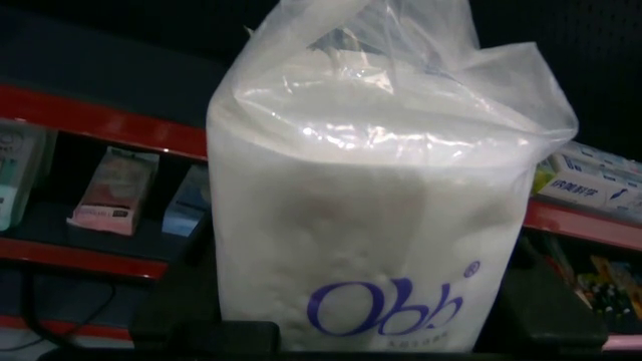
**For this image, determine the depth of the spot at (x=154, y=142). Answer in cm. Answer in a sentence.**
From where the picture was taken, the spot at (x=154, y=142) is about 38 centimetres away.

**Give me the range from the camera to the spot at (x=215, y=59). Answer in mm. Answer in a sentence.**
From where the picture was taken, the spot at (x=215, y=59) is about 472 millimetres away.

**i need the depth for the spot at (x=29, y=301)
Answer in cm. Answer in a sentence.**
The spot at (x=29, y=301) is at a depth of 86 centimetres.

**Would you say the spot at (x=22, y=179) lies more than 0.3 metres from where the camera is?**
Yes

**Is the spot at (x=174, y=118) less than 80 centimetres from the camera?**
Yes

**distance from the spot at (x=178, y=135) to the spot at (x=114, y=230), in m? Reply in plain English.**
Straight-line distance, the spot at (x=178, y=135) to the spot at (x=114, y=230): 0.43 metres.

